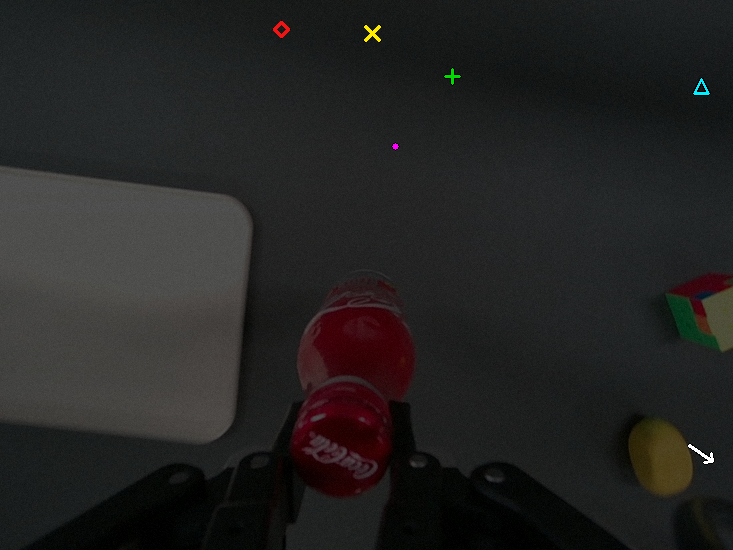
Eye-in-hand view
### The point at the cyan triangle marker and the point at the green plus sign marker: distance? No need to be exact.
25 centimeters

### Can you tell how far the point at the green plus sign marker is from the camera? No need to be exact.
43 centimeters

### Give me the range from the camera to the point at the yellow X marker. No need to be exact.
43 centimeters

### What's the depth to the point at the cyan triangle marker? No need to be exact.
44 centimeters

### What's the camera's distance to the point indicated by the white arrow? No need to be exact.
48 centimeters

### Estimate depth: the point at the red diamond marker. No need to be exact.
42 centimeters

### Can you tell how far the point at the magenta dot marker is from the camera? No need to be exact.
44 centimeters

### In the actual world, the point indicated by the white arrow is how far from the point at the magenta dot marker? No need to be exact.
49 centimeters

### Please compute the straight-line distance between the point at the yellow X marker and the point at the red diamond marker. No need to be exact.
9 centimeters

